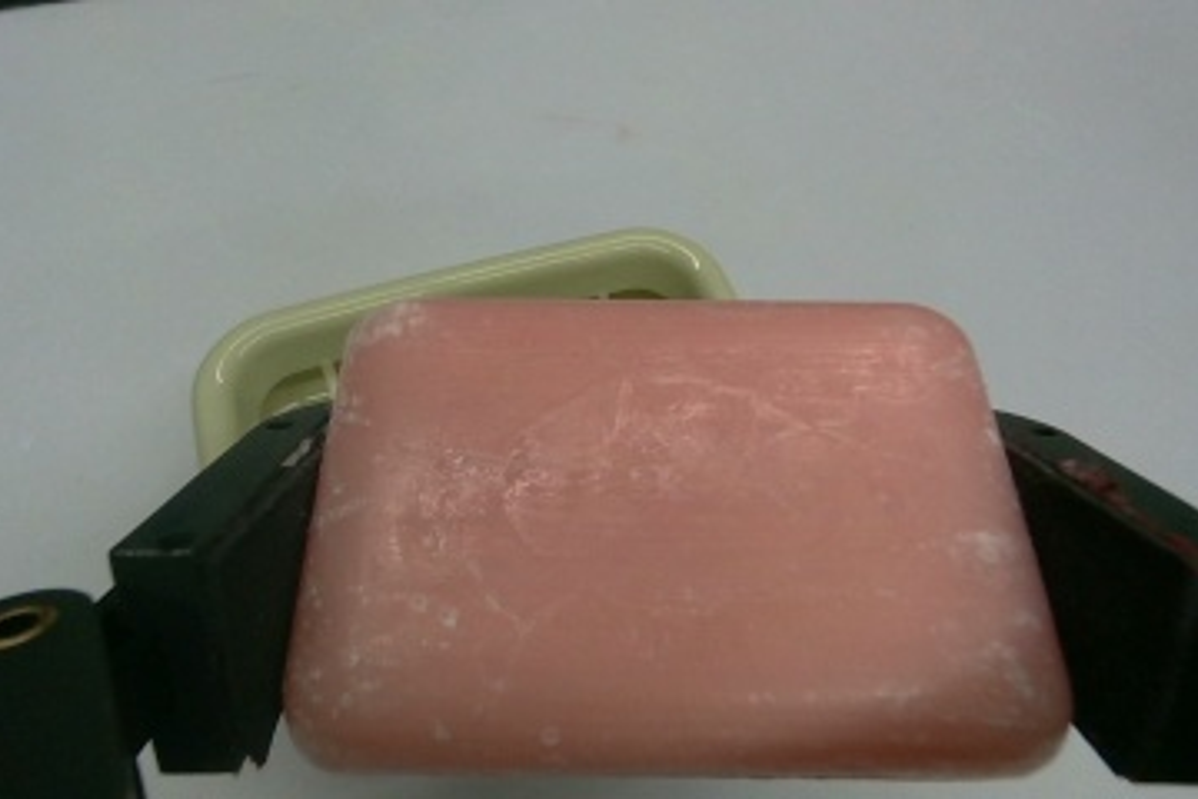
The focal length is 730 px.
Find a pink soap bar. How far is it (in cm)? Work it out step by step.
Location: (670, 560)
Edges: (312, 533), (1028, 541)
Span in the image = √((1028 − 312)² + (541 − 533)²) = 716 px
Physical span ≈ 7.2 cm
Depth = focal length × physical span / span in the image = 730 × 7.2 / 716 = 7.3 cm
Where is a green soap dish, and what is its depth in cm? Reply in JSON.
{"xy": [267, 371], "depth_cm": 16.0}
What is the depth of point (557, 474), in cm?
7.3
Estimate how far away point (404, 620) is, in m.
0.07
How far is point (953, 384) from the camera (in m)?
0.08
